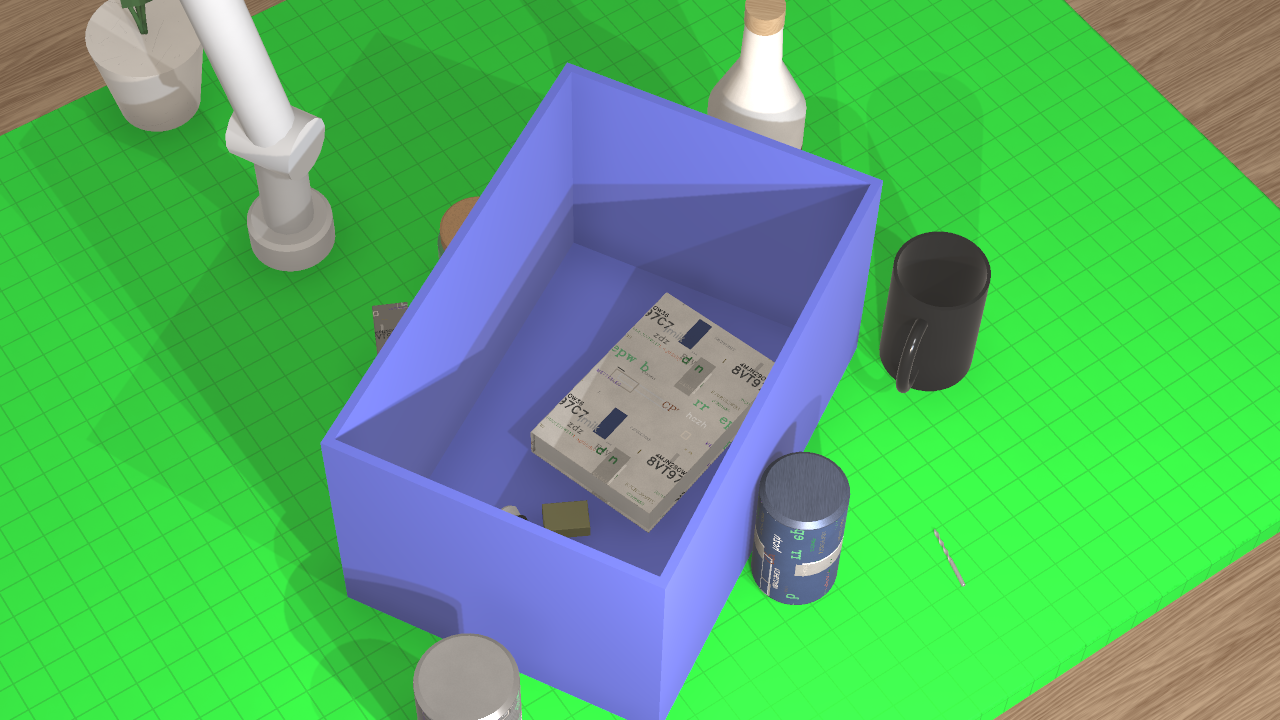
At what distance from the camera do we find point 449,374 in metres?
1.86

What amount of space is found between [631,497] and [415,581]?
0.622ft

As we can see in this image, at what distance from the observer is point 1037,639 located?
72.50 inches

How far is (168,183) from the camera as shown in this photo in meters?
2.07

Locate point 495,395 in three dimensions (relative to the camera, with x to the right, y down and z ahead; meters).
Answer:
(-0.115, 0.028, 1.953)

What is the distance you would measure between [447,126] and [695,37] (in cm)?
23.9

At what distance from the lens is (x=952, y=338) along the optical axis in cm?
190.5

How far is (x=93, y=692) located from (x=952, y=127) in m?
0.87

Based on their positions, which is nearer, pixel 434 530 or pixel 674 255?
pixel 434 530

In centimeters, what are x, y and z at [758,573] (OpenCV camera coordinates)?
(8.9, 16.1, 184.4)

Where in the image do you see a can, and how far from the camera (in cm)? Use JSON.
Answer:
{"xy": [799, 527], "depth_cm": 175.6}

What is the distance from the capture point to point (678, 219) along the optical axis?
1.95 meters

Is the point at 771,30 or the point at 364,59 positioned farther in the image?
the point at 364,59

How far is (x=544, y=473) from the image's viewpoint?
191.3cm

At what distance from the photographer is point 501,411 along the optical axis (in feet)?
6.38

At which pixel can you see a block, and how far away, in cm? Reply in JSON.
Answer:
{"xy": [567, 518], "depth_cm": 187.5}

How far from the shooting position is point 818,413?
6.333ft

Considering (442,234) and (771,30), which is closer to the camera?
(771,30)

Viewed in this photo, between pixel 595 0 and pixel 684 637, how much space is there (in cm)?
69.1
